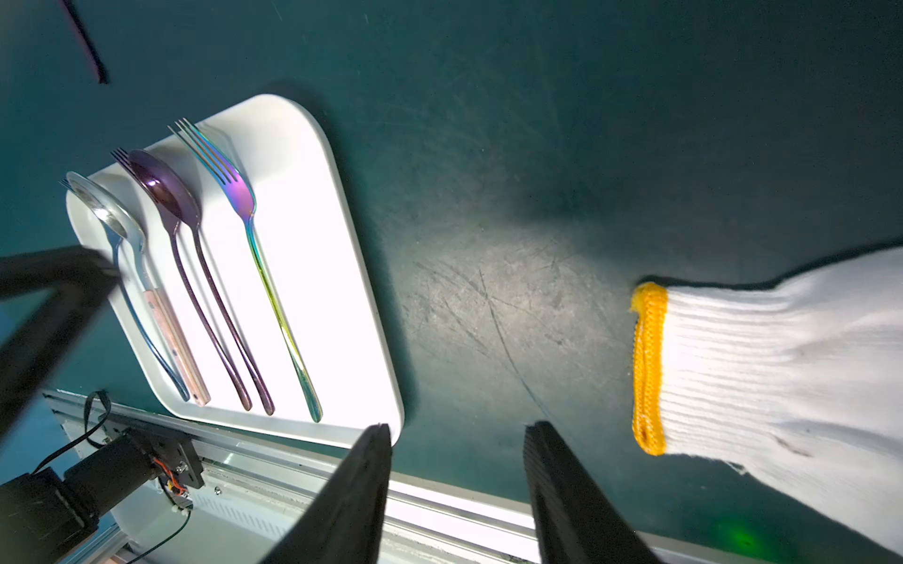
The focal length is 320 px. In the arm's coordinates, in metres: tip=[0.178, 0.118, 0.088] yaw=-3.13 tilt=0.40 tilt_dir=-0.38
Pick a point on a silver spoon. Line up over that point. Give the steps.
Silver spoon: pixel (102, 210)
Where the gripper would land: (517, 329)
Offset right in the picture ≈ -0.331 m
Offset up in the picture ≈ 0.045 m
Picture right, in the arm's axes = (cos(yaw), sin(yaw)) = (cos(-3.13), sin(-3.13)) = (-1.000, -0.012)
Picture up, in the arm's axes = (-sin(yaw), cos(yaw)) = (0.012, -1.000)
Move = offset right × picture right + offset up × picture up = -0.331 × (-1.000, -0.012) + 0.045 × (0.012, -1.000) = (0.332, -0.041) m
New position = tip + move = (0.178, 0.118) + (0.332, -0.041) = (0.510, 0.077) m
Distance to move = √(0.332² + (-0.041)²) = 0.335 m
Lined up already (within 0.02 m)? 0.335 ≥ 0.02, so no
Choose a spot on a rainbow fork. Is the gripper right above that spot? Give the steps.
Rainbow fork: pixel (241, 197)
Where the gripper would land: (517, 329)
Offset right in the picture ≈ -0.182 m
Offset up in the picture ≈ 0.059 m
Picture right, in the arm's axes = (cos(yaw), sin(yaw)) = (cos(-3.13), sin(-3.13)) = (-1.000, -0.012)
Picture up, in the arm's axes = (-sin(yaw), cos(yaw)) = (0.012, -1.000)
Move = offset right × picture right + offset up × picture up = -0.182 × (-1.000, -0.012) + 0.059 × (0.012, -1.000) = (0.183, -0.057) m
New position = tip + move = (0.178, 0.118) + (0.183, -0.057) = (0.361, 0.061) m
Distance to move = √(0.183² + (-0.057)²) = 0.192 m
Lined up (within 0.02 m)? 0.192 ≥ 0.02, so no
